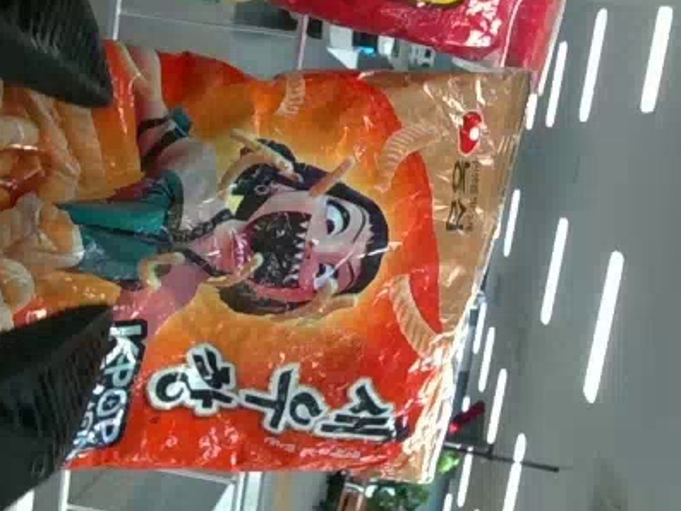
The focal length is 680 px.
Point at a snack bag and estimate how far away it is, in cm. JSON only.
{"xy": [282, 235], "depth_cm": 19.7}
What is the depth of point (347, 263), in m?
0.21
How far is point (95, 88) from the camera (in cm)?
15.0
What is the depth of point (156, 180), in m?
0.19
